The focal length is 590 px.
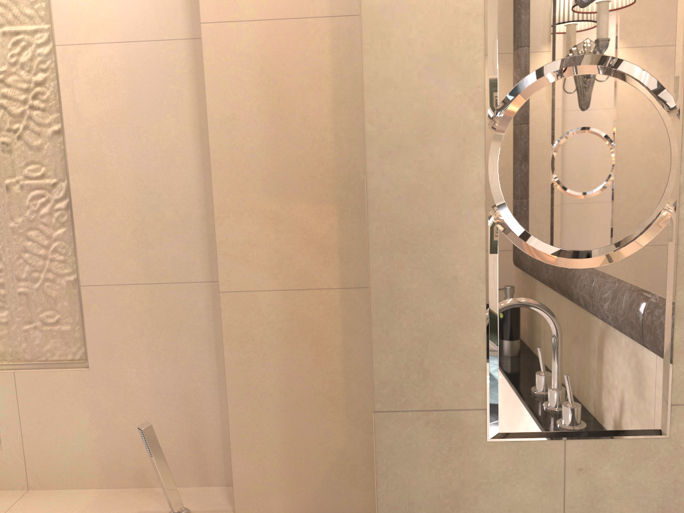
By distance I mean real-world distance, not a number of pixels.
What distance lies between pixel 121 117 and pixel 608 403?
136 centimetres

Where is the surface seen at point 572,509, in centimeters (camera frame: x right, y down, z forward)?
(28, 30, 71)

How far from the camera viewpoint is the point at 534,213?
25.9 inches

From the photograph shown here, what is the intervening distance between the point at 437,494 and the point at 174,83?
1244 millimetres

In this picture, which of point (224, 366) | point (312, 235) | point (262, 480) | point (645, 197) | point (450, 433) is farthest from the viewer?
point (224, 366)

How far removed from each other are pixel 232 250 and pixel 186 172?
287mm

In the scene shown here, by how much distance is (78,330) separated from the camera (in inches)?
66.2

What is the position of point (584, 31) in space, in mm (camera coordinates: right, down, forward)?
(258, -239, 629)

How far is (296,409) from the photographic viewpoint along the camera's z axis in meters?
1.51

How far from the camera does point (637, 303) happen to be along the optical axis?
0.67 meters

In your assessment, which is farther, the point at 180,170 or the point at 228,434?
the point at 228,434

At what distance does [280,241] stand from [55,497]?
39.7 inches

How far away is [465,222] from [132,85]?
1.20m

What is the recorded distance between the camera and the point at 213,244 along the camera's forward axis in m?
1.61

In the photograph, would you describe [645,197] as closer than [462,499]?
Yes

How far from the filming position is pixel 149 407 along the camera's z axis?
168 cm

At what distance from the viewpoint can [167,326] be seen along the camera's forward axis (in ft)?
5.39

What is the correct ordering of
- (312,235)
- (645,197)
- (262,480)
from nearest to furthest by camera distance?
(645,197) → (312,235) → (262,480)

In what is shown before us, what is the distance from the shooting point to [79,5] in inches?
60.2

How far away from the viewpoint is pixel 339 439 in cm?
152

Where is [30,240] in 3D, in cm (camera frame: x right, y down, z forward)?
(-87, -4, 165)

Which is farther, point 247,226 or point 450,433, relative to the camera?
point 247,226

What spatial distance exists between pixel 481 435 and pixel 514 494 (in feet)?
0.28
